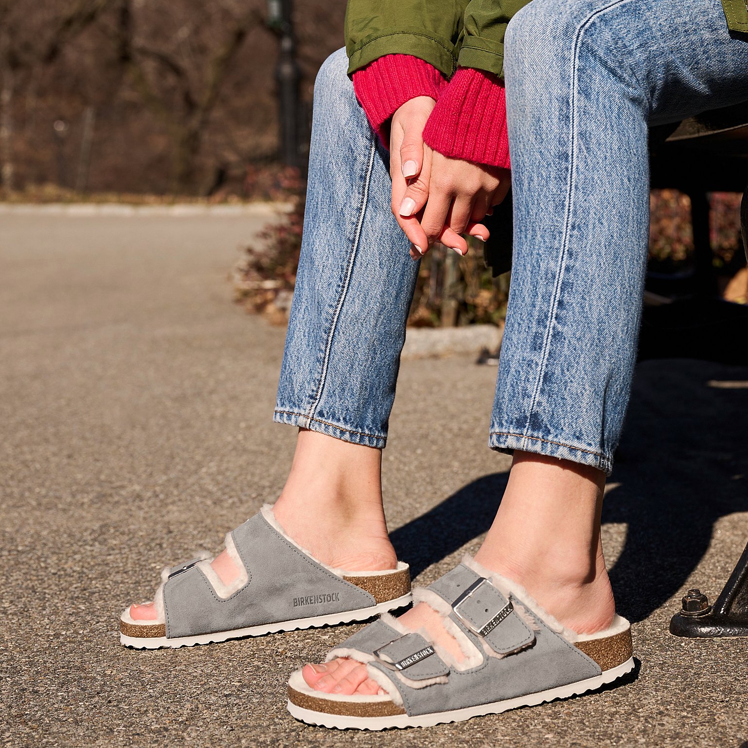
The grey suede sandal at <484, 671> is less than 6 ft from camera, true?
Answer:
Yes
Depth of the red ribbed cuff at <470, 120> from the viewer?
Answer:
The z-distance from the camera to the red ribbed cuff at <470, 120> is 4.0 ft.
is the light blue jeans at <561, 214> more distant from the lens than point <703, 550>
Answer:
No
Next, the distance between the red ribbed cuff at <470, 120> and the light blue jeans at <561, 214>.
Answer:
Going straight from the red ribbed cuff at <470, 120> to the light blue jeans at <561, 214> covers 0.4 ft.
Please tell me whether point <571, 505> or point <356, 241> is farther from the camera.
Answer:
Of the pair point <571, 505> and point <356, 241>, the one farther out is point <356, 241>.
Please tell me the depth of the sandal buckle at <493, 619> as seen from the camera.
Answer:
The camera sees the sandal buckle at <493, 619> at a depth of 3.8 ft.
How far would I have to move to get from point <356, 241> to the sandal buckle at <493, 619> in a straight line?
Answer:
A straight line from point <356, 241> to the sandal buckle at <493, 619> would be 1.2 ft long.
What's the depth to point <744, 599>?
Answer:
The camera sees point <744, 599> at a depth of 4.2 ft.
